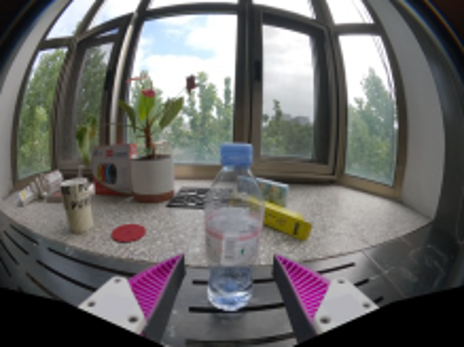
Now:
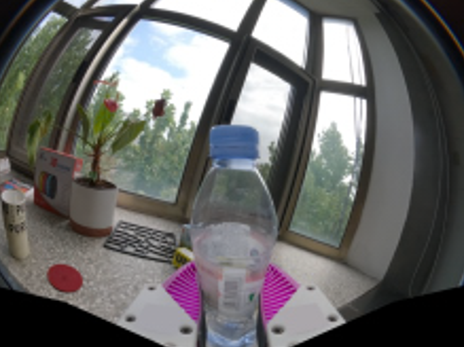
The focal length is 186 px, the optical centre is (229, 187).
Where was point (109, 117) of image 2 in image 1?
[150, 103]
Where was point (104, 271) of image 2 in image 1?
[167, 222]
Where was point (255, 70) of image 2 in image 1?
[268, 31]
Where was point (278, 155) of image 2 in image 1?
[317, 104]
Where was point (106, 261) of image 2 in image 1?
[169, 215]
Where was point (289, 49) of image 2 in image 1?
[293, 5]
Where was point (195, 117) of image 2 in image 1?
[230, 84]
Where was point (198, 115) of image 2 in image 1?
[231, 82]
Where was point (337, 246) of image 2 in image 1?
[391, 185]
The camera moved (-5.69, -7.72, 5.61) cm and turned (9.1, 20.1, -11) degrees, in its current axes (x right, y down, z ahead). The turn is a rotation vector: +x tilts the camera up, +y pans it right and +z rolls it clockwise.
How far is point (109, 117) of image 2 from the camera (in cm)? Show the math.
Match in image 1: (150, 103)
Lens distortion: too large to triangulate
Depth ≈ 49.6 cm
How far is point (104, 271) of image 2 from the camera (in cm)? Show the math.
Match in image 1: (167, 222)
Lens distortion: too large to triangulate
Depth ≈ 31.2 cm
